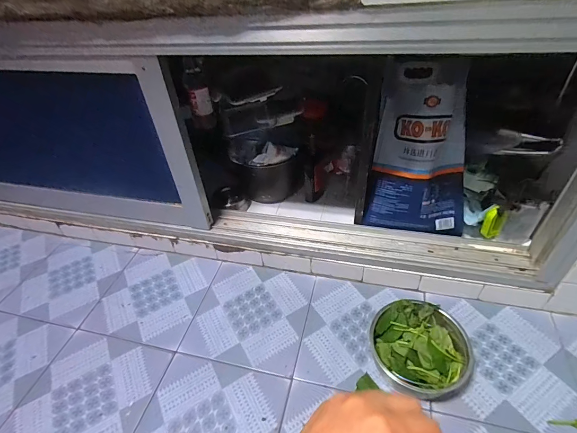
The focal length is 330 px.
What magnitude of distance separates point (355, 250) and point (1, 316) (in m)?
1.00

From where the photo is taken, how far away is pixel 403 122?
80.4cm

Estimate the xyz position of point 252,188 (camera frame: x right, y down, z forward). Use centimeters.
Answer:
(-11.5, -8.9, 103.7)

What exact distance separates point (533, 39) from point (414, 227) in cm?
46.8

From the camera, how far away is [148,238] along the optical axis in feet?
3.48

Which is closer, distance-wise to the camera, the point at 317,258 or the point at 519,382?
the point at 519,382

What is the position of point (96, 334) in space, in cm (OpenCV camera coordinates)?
(-50.1, 31.0, 85.5)

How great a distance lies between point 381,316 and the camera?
0.78 meters

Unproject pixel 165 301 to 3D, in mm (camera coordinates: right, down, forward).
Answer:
(-344, 240, 915)

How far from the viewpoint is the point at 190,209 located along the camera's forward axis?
0.93m

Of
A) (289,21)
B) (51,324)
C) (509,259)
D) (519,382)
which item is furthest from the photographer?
(51,324)

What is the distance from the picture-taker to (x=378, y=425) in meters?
0.19

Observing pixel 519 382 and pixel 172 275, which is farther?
pixel 172 275

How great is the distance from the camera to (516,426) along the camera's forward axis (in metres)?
0.64

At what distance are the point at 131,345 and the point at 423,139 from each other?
0.89 metres

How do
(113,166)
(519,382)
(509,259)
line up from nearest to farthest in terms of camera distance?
1. (519,382)
2. (509,259)
3. (113,166)

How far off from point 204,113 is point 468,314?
2.819ft

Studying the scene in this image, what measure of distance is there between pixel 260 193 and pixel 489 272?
679mm

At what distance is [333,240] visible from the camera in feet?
2.97

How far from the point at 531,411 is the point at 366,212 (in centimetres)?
55.6

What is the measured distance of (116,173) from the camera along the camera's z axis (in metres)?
1.30

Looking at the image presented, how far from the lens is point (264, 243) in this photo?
0.95 m
